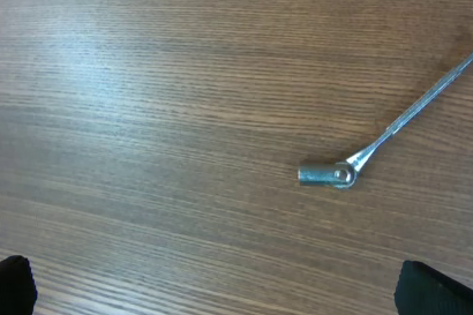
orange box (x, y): not visible
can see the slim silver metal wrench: yes
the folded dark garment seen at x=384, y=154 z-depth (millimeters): no folded dark garment in view
